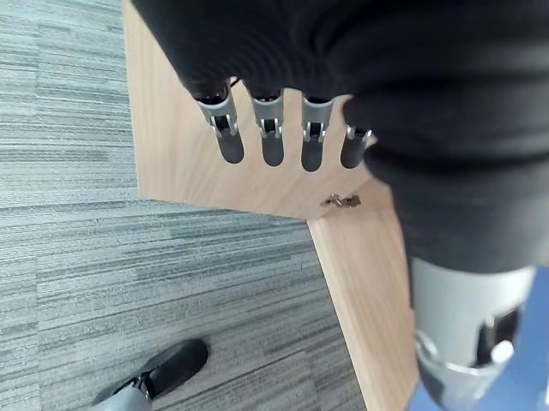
point [249, 367] depth:
52.5 cm
point [339, 73] depth:
6.2 cm
point [494, 369] depth:
6.8 cm
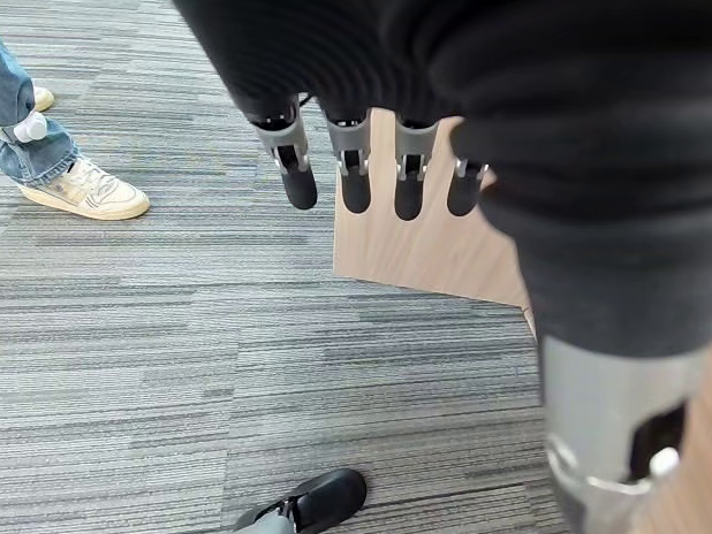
point [605, 451] depth:
7.3 cm
point [33, 309] depth:
63.4 cm
point [626, 348] depth:
6.1 cm
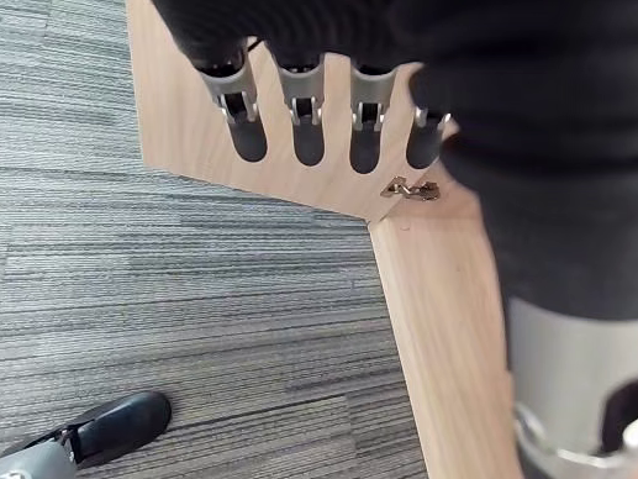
point [437, 291] depth:
62.1 cm
point [290, 163] depth:
57.1 cm
point [613, 441] depth:
6.4 cm
